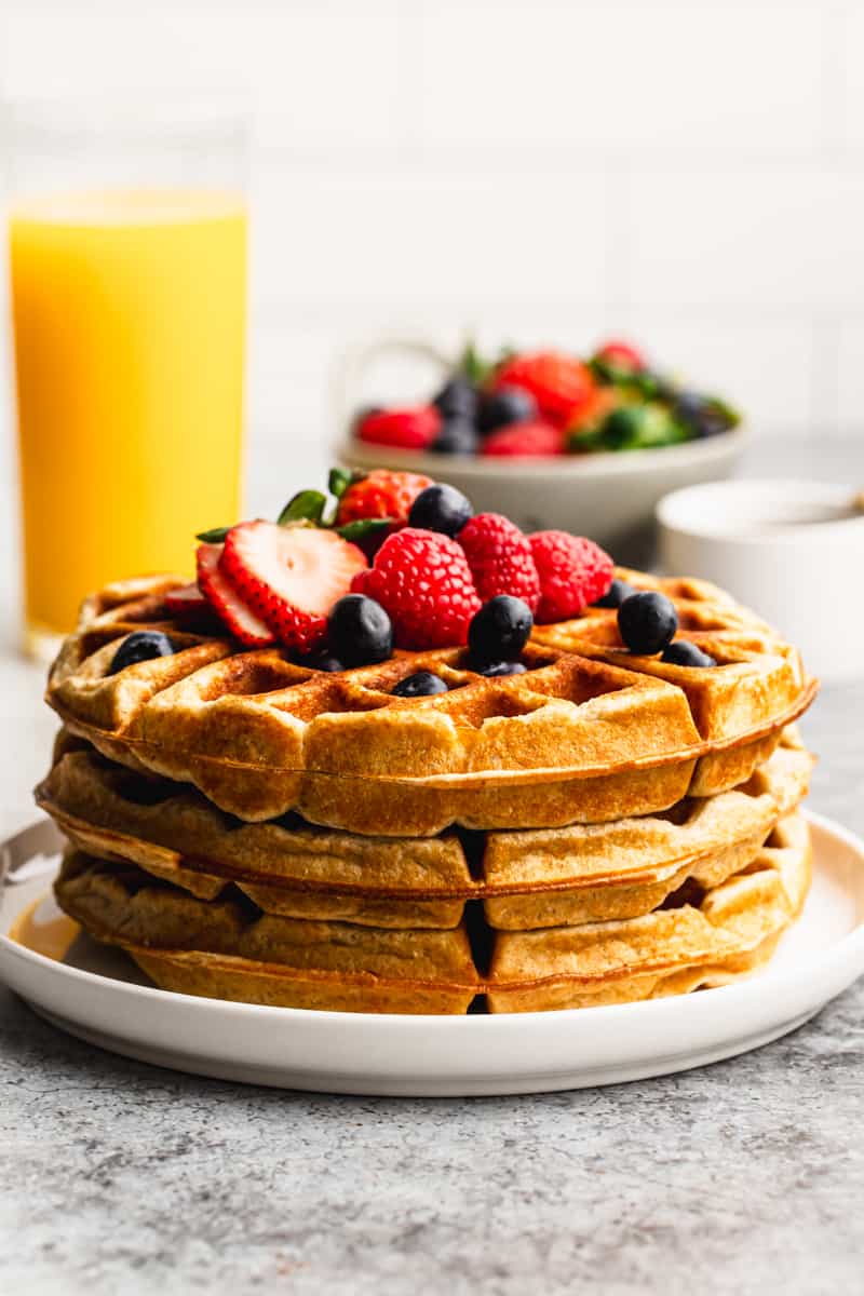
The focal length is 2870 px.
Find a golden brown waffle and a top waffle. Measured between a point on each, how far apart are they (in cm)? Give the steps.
Golden brown waffle: at (420, 862), depth ≈ 60.9 cm
Top waffle: at (446, 738), depth ≈ 60.5 cm
Gap in the image plane ≈ 2.7 cm
Depth gap = 60.9 - 60.5 = 0.4 cm
Straight-line distance = sqrt(gap in the image plane^2 + depth gap^2) = sqrt(2.7^2 + 0.4^2) = 2.7 cm
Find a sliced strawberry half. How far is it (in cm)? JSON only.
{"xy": [291, 577], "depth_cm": 66.5}
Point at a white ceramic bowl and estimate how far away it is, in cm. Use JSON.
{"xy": [531, 482], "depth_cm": 99.6}
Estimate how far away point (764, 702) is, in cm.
64.4
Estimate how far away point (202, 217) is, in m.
0.981
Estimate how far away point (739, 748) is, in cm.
63.9
